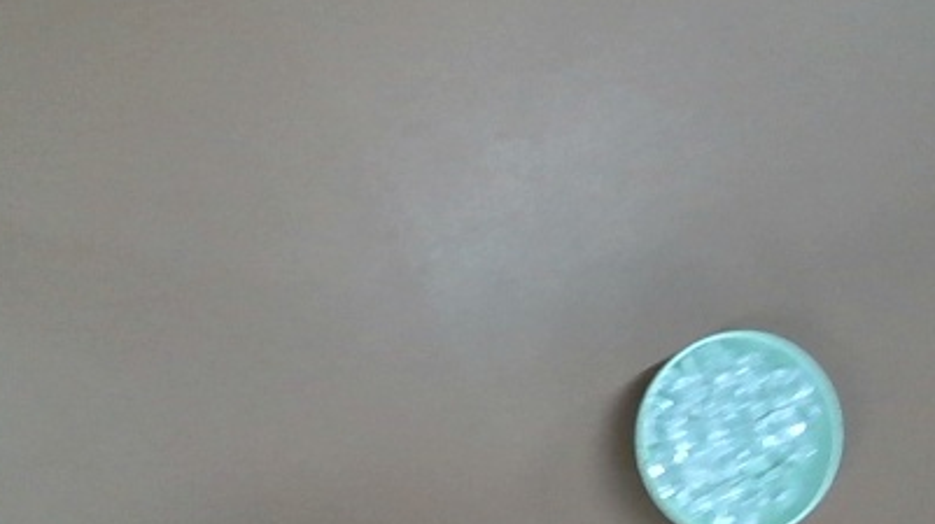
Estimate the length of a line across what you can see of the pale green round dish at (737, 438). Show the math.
True size ≈ 13.6 cm
Edge pixels: (635, 436), (842, 436)
Size in the image = 842 − 635 = 207 px
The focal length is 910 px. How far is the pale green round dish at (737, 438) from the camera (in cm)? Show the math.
Distance from the camera = focal length × true size / size in the image = 910 × 13.6 / 207 = 59.8 cm
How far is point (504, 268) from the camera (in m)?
0.61
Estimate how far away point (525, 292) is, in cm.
61.4
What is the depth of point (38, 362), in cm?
57.7
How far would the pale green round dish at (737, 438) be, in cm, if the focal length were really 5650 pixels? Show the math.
Distance from the camera = focal length × true size / size in the image = 5650 × 13.6 / 207 = 371.2 cm
